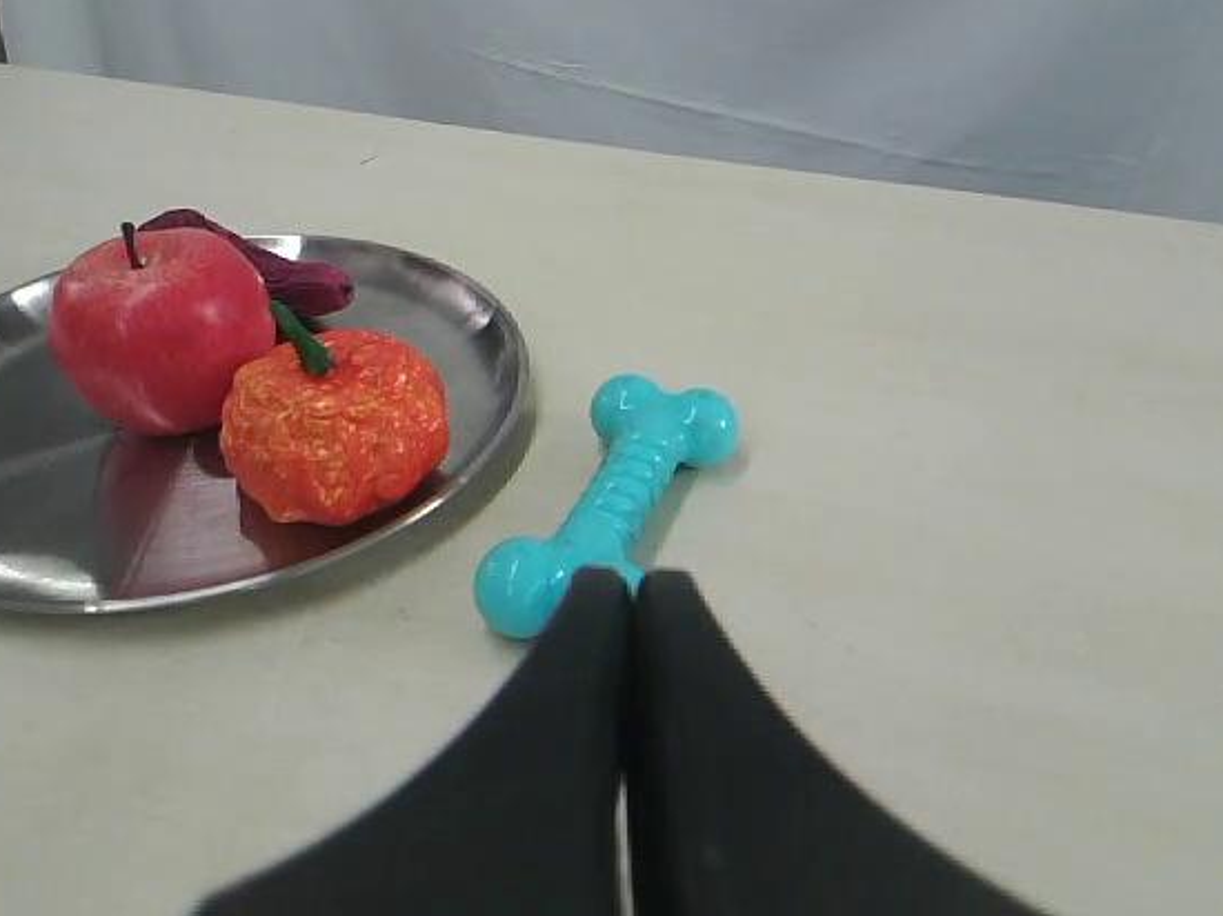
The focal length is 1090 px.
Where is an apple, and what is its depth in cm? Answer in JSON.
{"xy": [161, 312], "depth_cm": 38.8}
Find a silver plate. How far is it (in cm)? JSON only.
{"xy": [34, 508], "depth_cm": 38.7}
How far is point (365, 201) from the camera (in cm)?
63.4
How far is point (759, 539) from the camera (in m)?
0.39
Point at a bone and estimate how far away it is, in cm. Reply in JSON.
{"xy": [657, 430], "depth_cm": 39.7}
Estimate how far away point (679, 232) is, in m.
0.60
